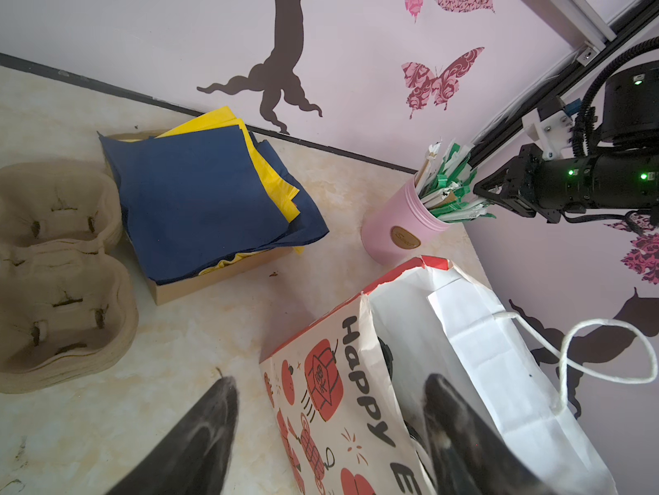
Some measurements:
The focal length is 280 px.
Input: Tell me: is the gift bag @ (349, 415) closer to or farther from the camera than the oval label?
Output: Closer.
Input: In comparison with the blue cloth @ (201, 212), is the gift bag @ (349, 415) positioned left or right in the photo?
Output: Right.
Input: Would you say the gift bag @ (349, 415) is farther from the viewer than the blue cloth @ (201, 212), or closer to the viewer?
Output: Closer.
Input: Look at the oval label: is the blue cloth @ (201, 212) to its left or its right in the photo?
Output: Left.
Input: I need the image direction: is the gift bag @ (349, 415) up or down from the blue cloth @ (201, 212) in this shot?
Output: Down.
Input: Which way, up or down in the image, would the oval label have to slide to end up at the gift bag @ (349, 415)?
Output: Down.
